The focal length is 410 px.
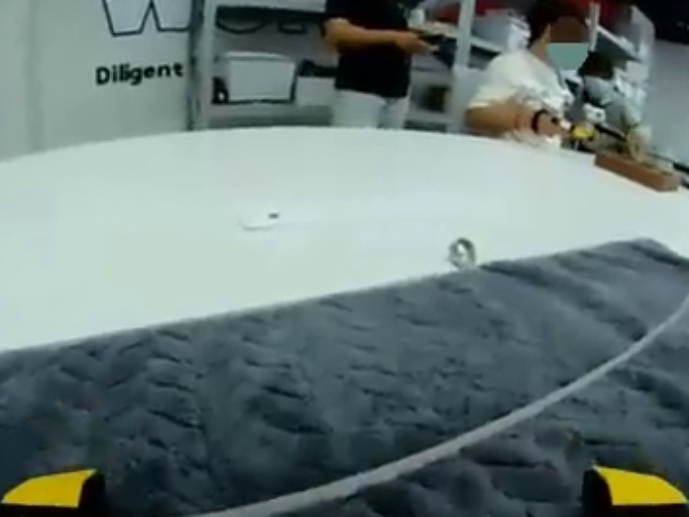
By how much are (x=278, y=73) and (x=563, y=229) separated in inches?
80.64

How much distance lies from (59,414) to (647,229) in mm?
708

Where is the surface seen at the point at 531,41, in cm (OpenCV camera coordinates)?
(74.5, -88.7, 138.4)

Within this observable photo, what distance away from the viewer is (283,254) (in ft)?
0.985

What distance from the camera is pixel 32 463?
4.26 inches

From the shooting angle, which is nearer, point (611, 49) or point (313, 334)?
point (313, 334)

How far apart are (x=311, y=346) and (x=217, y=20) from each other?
2546 mm

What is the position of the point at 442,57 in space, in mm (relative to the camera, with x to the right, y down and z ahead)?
(740, -1552, 2858)

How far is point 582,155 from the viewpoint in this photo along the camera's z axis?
136.5 cm

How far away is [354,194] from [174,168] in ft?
0.866

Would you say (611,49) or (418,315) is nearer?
(418,315)

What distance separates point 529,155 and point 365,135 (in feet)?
1.460

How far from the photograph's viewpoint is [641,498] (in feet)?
0.231

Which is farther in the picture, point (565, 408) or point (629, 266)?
point (629, 266)

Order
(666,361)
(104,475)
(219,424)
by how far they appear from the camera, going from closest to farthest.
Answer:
(104,475), (219,424), (666,361)

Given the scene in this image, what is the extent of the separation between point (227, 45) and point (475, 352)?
2549 millimetres

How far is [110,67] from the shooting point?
6.385ft

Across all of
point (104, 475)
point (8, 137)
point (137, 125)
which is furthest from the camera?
point (137, 125)

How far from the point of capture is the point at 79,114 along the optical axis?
1.953 meters

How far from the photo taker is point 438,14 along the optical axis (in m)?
2.678

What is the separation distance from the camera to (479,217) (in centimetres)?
42.8

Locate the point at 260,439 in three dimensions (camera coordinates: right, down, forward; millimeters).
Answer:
(-32, 67, 142)

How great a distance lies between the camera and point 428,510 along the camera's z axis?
0.119 meters
